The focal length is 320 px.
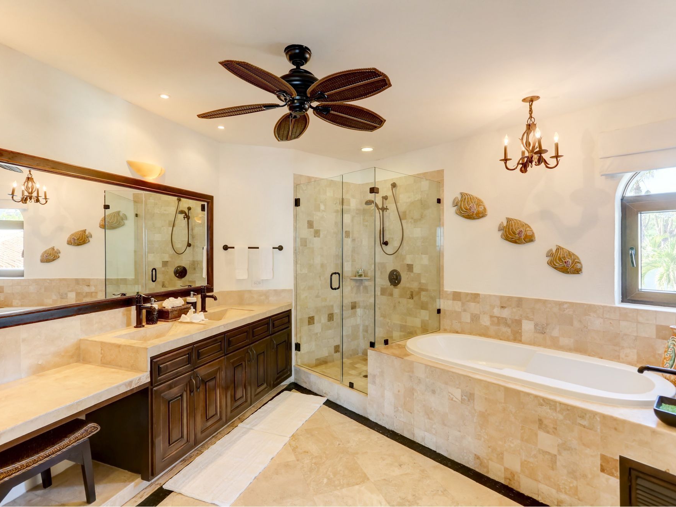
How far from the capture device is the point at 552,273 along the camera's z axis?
2782mm

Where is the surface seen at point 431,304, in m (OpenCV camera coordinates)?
(1.00, 0.55, 3.46)

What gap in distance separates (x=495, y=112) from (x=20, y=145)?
331 cm

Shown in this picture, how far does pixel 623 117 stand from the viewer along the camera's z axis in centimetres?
243

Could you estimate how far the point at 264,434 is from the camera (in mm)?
2643

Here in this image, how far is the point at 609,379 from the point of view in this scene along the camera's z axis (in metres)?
2.35

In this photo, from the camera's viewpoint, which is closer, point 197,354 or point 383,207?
point 197,354

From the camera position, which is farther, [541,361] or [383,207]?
[383,207]

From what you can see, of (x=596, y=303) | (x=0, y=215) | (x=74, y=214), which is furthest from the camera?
(x=596, y=303)

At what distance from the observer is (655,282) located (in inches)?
95.4

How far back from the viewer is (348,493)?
201 cm

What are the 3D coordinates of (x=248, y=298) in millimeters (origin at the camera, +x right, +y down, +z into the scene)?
(-975, 488, 3503)

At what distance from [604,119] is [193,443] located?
3.94 metres

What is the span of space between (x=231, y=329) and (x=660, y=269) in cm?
336

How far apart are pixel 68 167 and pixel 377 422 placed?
303 cm

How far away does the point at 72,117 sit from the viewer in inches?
83.7

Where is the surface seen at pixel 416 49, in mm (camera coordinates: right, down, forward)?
(443, -1155, 1820)

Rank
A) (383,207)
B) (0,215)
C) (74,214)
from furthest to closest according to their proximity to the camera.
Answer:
1. (383,207)
2. (74,214)
3. (0,215)

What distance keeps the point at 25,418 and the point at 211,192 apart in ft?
7.85

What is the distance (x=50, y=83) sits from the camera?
1996mm

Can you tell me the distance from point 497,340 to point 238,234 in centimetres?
282

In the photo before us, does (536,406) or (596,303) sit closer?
(536,406)

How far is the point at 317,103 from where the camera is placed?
78.4 inches
